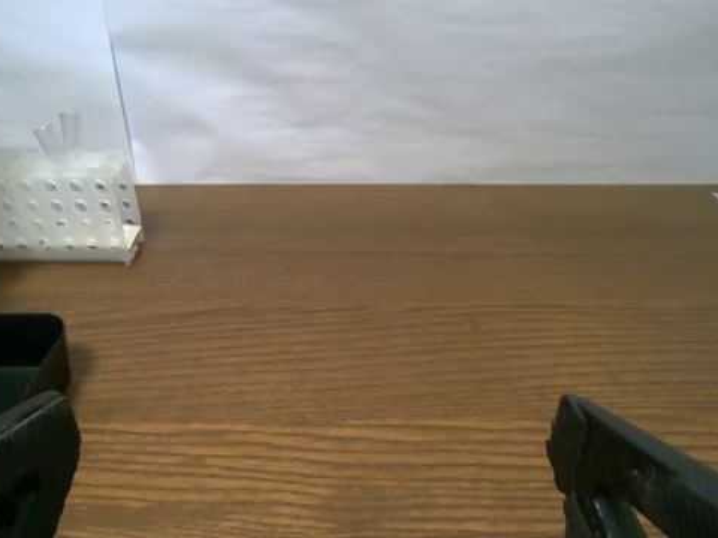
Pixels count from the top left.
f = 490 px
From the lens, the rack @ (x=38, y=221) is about 424 mm away.
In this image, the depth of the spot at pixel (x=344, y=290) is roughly 436 mm.
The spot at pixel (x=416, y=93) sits 581 mm from the camera.
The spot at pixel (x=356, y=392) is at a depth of 335 mm.
